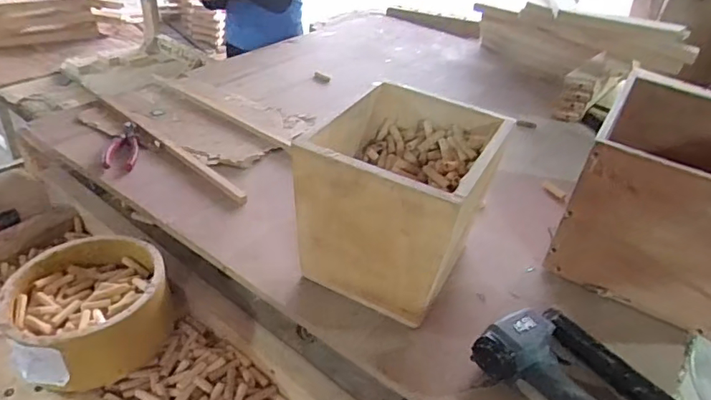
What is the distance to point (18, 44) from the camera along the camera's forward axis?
1759 mm

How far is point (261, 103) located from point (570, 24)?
87.4 cm

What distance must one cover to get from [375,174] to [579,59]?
1010 mm

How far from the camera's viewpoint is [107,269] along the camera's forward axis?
86.1 cm

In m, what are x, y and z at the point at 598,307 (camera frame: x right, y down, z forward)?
(0.377, 0.166, 0.810)

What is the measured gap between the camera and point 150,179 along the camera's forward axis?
3.120 feet

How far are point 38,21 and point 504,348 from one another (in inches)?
83.89

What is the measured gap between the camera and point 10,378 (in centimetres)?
75.0

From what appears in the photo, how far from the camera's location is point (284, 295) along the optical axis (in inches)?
29.73

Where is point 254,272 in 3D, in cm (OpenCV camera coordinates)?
(-15.5, 11.2, 80.5)

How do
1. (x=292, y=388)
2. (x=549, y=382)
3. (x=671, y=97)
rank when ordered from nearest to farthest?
1. (x=549, y=382)
2. (x=292, y=388)
3. (x=671, y=97)

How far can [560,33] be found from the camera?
1.456 metres

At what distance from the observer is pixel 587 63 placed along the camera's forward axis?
4.496 feet

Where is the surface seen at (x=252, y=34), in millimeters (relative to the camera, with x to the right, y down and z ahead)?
(-391, -632, 1990)

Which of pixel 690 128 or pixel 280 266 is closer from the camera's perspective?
pixel 280 266

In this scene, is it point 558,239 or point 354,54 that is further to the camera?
point 354,54

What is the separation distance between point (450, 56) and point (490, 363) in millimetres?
1256

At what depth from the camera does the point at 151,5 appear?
187.1cm

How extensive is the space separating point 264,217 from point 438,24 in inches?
57.31

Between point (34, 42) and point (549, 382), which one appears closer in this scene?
point (549, 382)

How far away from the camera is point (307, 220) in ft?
2.320

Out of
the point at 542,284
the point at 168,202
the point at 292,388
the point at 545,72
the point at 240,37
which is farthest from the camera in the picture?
the point at 240,37

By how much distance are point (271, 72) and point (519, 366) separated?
3.482ft
